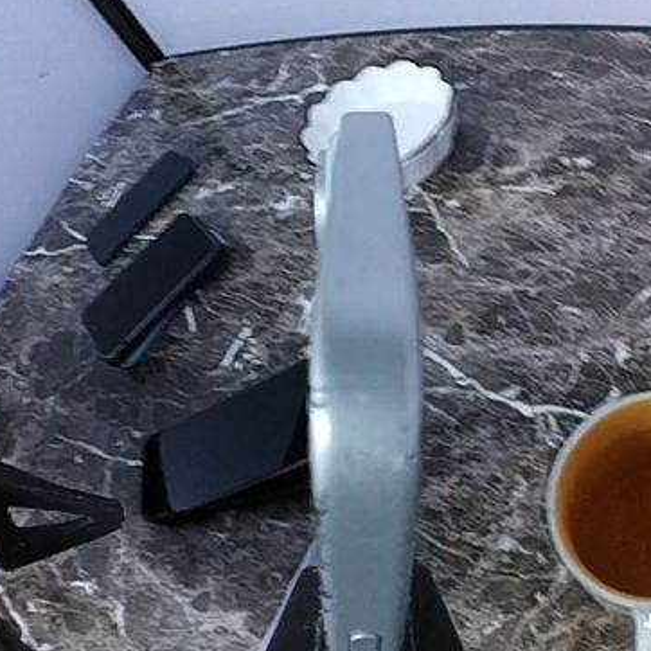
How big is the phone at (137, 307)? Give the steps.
True span: about 14.6 cm
Edges: (97, 348), (211, 234)
Span in the image = sqrt((211 - 97)^2 + (348 - 234)^2) = 161 px
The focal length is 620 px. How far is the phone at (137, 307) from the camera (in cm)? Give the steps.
Distance = focal length * true span / span in the image = 620 * 14.6 / 161 = 56.2 cm
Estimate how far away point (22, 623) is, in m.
0.419
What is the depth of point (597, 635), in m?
0.279
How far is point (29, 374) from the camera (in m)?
0.587
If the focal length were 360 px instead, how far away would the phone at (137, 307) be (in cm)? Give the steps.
Distance = focal length * true span / span in the image = 360 * 14.6 / 161 = 32.6 cm
